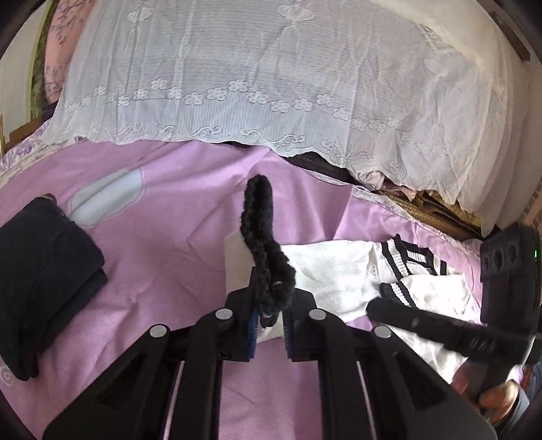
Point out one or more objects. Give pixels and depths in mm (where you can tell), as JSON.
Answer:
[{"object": "folded dark garment", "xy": [41, 264]}, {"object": "white knit sweater", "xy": [333, 271], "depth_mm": 293}, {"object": "purple sheet", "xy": [161, 257], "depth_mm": 224}, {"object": "white lace cover", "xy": [271, 82]}]

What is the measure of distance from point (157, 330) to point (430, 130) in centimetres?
73.3

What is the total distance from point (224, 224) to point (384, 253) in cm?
30.7

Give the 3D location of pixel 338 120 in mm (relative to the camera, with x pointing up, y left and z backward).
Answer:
(277, -186, -520)

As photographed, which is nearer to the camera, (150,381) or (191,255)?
(150,381)

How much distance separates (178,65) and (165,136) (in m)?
0.200

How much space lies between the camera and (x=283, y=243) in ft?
1.025

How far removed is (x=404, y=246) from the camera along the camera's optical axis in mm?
387

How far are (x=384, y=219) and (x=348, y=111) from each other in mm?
310

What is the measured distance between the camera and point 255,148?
0.484 meters

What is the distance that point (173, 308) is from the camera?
18.1 centimetres

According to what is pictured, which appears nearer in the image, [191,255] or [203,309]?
[203,309]

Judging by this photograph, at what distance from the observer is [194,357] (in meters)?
0.052

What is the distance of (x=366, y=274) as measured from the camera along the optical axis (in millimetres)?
315

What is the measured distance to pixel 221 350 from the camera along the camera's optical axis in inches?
2.49

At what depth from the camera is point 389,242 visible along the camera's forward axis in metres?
0.402

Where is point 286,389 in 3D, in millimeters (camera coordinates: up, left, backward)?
(-151, -14, -143)

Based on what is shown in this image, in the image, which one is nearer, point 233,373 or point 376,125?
point 233,373
